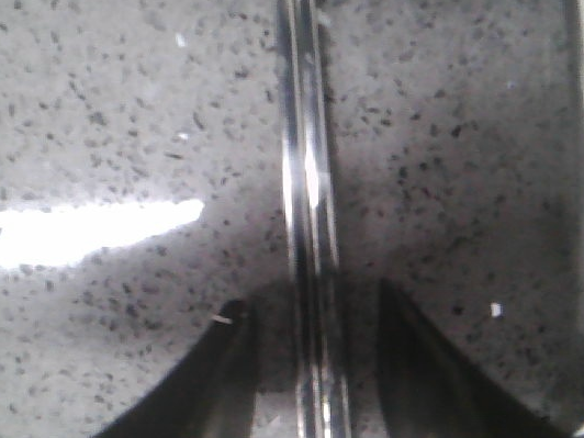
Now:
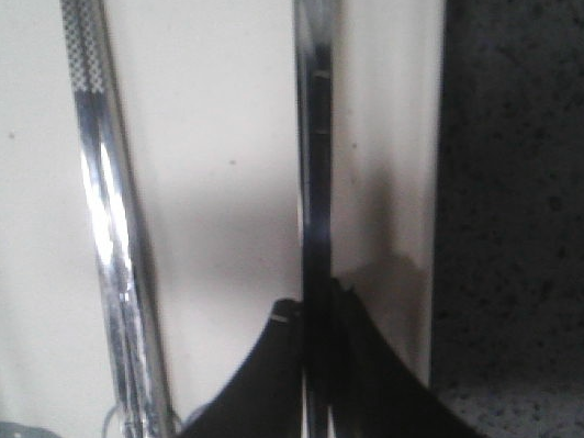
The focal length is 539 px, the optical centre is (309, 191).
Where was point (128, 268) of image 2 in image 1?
out of view
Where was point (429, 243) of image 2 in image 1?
out of view
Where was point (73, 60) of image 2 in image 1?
out of view
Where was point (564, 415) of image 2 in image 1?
[42, 365]
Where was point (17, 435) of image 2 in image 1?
out of view
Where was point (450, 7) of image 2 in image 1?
out of view
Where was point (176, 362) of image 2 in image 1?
out of view
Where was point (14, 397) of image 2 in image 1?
out of view
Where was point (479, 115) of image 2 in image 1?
out of view
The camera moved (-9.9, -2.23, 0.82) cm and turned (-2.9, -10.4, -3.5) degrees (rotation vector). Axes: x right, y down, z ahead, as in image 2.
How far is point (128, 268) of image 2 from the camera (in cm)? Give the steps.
Match in image 1: out of view, so can't triangulate
Estimated depth ≈ 13.5 cm
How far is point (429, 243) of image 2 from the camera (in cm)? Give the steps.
Match in image 1: out of view, so can't triangulate
Estimated depth ≈ 12.1 cm
